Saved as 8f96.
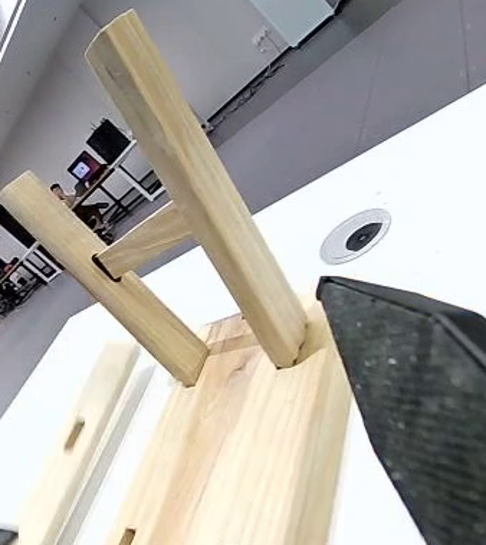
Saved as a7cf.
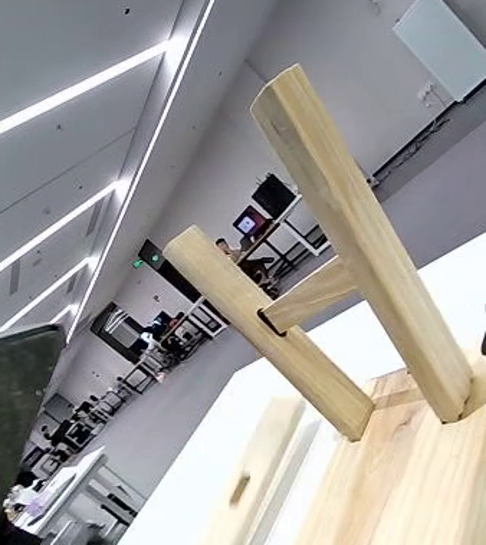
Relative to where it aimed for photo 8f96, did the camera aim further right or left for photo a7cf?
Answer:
left
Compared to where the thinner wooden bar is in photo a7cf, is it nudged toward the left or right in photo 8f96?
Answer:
left
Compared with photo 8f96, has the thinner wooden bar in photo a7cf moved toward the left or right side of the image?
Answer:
right
